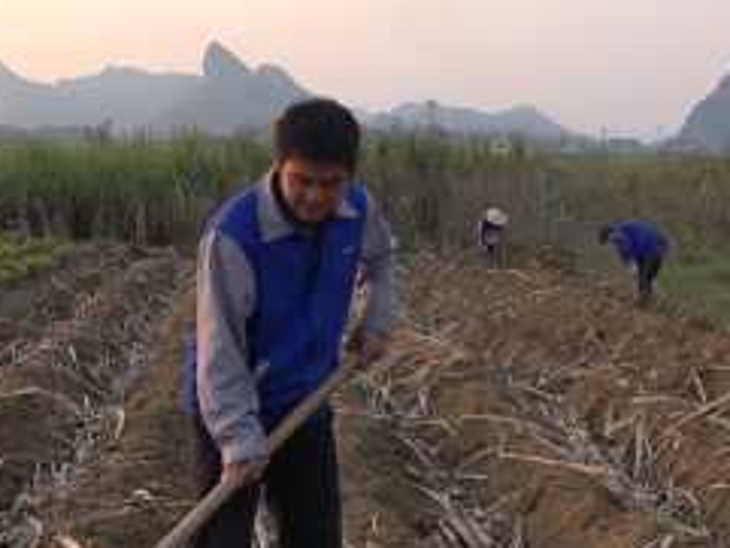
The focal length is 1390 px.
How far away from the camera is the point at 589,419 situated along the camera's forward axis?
7615mm

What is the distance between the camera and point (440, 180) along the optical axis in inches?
752

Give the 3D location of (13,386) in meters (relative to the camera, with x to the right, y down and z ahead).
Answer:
(-1.95, 0.62, 7.73)

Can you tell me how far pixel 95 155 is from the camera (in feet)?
66.0

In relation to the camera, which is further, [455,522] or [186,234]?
[186,234]

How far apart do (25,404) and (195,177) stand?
41.0ft

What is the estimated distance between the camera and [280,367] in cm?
356

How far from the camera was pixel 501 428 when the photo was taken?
687 centimetres

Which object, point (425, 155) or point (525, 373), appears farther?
point (425, 155)

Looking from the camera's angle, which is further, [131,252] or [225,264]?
[131,252]

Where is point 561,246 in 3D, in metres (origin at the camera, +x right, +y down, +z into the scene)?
(2.56, -0.35, 18.06)

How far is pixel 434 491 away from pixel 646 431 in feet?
4.27

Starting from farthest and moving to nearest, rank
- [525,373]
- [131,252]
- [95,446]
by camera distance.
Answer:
[131,252] → [525,373] → [95,446]

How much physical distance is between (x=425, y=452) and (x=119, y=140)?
643 inches

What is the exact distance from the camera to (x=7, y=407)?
7303mm

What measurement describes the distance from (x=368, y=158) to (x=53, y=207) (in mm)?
4455

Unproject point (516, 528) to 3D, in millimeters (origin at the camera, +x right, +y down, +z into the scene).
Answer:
(622, 1045, 5701)

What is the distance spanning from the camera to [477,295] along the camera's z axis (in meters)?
12.8

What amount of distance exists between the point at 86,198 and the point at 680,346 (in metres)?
12.2

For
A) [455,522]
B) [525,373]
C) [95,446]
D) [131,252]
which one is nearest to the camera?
[455,522]

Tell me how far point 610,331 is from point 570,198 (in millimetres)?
9864

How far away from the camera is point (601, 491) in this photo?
5.70 m

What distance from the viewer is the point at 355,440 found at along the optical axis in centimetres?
677
